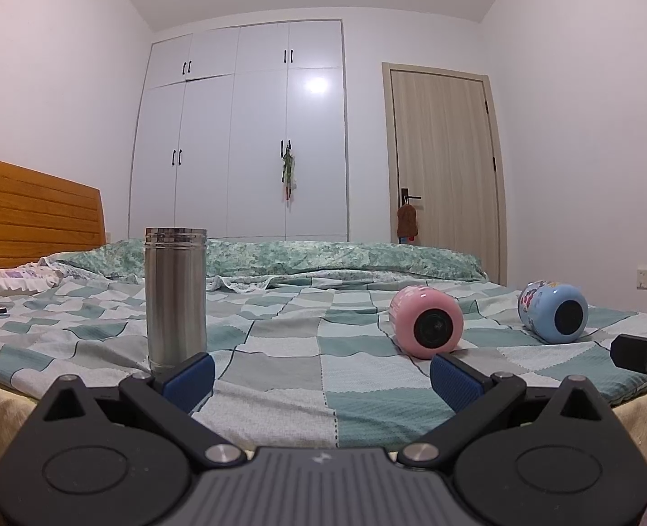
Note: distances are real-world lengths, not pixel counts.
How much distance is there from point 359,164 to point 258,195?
76.0cm

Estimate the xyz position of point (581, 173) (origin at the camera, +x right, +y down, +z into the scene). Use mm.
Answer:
(1494, -529, 1495)

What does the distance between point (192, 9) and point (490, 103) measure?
8.906 feet

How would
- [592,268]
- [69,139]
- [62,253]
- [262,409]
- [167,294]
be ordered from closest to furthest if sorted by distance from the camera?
[262,409] → [167,294] → [62,253] → [592,268] → [69,139]

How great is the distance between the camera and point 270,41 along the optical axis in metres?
2.372

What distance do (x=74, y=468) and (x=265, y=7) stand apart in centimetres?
327.5

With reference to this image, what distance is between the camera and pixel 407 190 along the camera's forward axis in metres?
2.369

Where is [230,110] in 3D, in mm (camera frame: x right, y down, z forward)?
(-722, -1191, 2378)

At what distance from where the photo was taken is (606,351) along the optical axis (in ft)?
0.840

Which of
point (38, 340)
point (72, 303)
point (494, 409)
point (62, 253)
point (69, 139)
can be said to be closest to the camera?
point (494, 409)

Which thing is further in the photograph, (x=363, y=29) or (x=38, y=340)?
(x=363, y=29)

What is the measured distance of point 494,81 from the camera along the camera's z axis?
7.693 ft

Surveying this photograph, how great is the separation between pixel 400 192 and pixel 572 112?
136.2cm

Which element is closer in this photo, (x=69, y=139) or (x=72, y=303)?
(x=72, y=303)

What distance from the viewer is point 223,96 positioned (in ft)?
7.803

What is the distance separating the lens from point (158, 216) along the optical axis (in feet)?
7.841

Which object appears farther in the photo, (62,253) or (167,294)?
(62,253)

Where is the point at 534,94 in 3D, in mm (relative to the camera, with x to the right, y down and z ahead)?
(1481, -1192, 1820)

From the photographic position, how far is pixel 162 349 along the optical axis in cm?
28.8

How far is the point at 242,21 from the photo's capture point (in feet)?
7.788

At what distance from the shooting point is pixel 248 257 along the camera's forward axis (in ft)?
4.101

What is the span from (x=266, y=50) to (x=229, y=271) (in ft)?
7.079

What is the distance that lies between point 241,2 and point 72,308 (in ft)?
9.409
